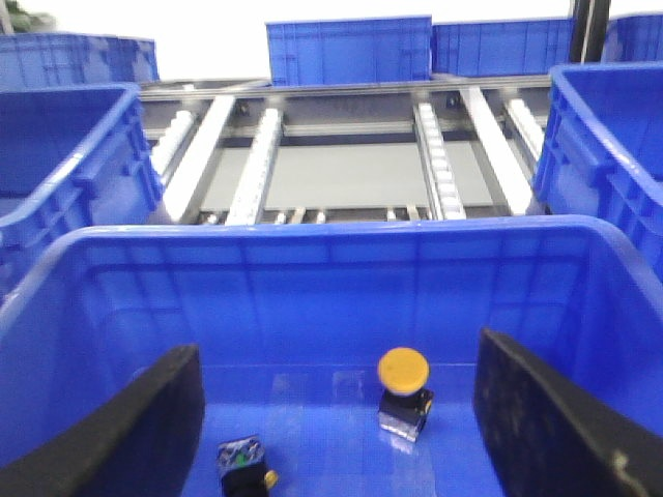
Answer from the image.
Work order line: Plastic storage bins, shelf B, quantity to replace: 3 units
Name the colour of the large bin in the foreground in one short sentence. The large bin is blue.
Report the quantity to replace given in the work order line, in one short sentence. The quantity to replace is 3 units.
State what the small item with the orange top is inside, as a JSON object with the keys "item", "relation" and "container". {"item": "small item with an orange top", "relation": "in", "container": "blue bin"}
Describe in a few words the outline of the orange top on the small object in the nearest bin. Round, like a disc
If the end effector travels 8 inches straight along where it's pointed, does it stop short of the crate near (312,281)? yep
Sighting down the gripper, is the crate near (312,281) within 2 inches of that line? nope
